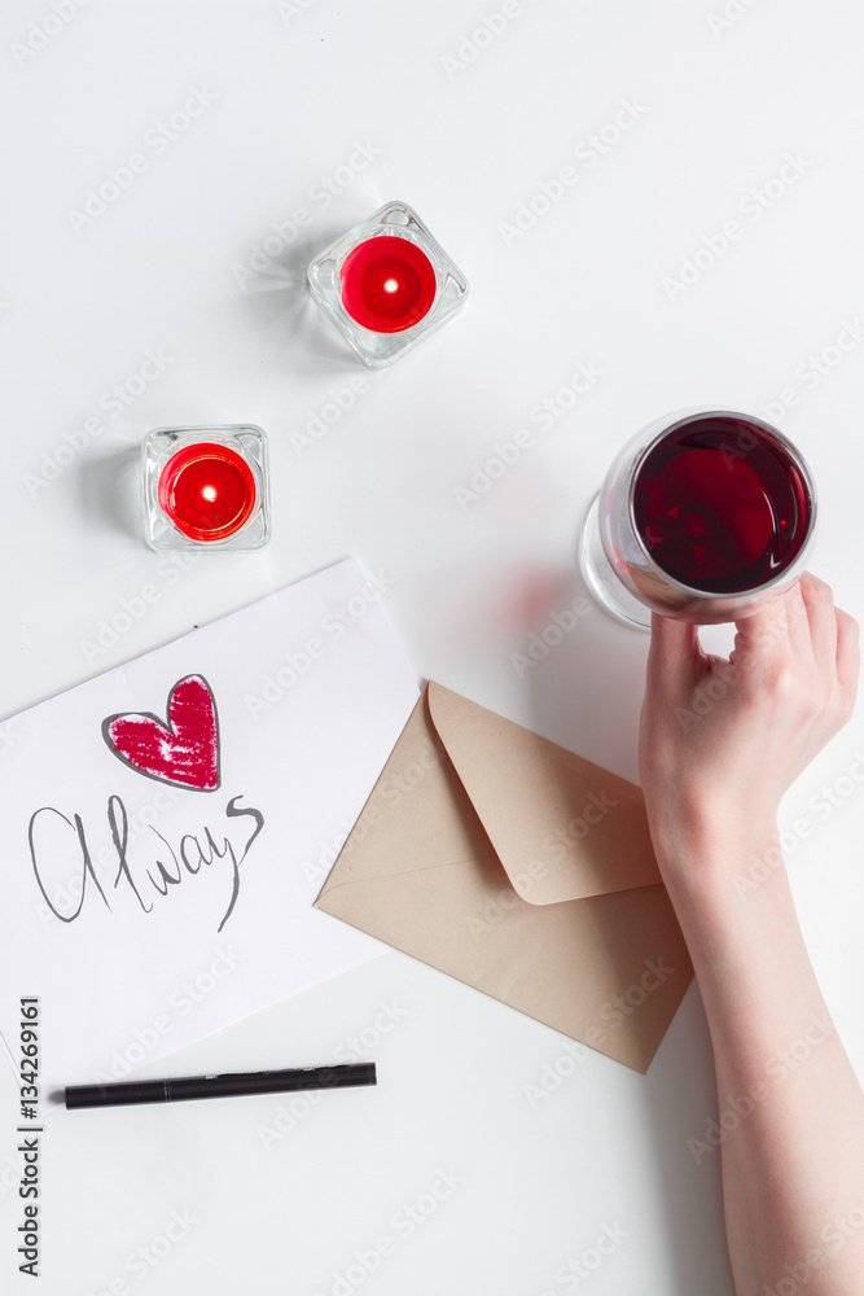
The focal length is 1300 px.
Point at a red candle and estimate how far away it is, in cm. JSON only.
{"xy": [207, 491], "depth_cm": 55.4}
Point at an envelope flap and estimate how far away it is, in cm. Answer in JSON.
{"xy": [544, 806], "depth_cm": 57.0}
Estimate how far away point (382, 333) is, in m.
0.558
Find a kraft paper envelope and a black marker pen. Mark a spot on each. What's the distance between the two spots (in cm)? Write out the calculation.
Kraft paper envelope: at (517, 878), depth ~ 56.2 cm
Black marker pen: at (219, 1085), depth ~ 55.7 cm
Difference in the image plane ~ 15.5 cm
Depth difference = 56.2 - 55.7 = 0.5 cm
Total distance = sqrt(difference in the image plane**2 + depth difference**2) = sqrt(15.5**2 + 0.5**2) = 15.5 cm
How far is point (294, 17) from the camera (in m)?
0.566
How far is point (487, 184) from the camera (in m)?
0.574
